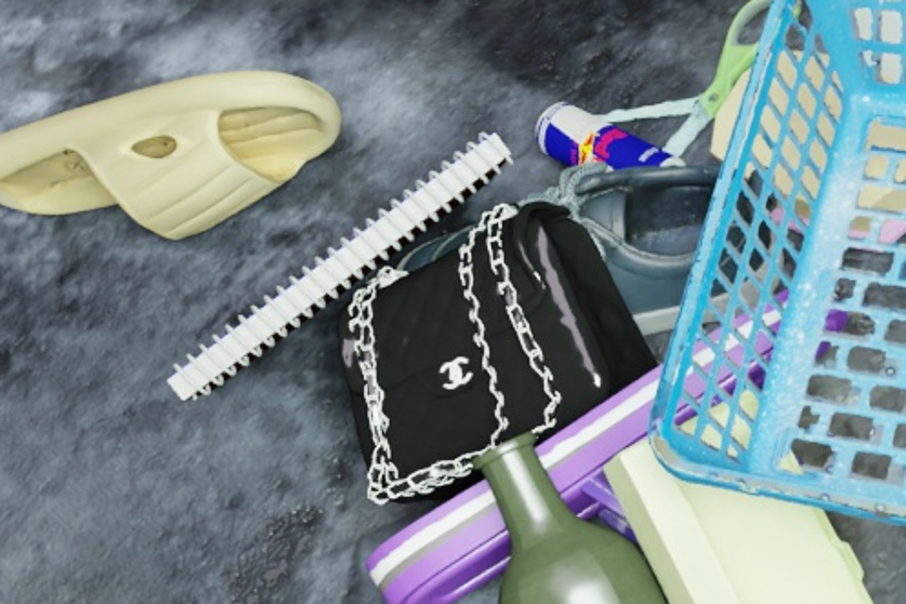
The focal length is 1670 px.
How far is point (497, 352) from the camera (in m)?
0.790
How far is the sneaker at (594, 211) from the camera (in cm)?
91.4
